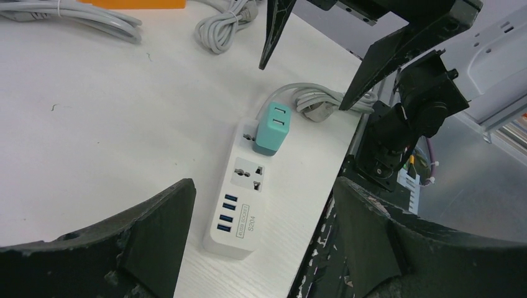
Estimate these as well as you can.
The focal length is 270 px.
1. How far is the white power strip located at column 233, row 234 from the end of the gripper fingers, in inches?
About 5 inches from the white power strip located at column 233, row 234.
2. How far into the scene is the teal plug located at column 275, row 120, counting from the camera, in inches?
That's 11 inches.
3. To grab the teal plug located at column 275, row 120, do I steer left or right?
Right, I think.
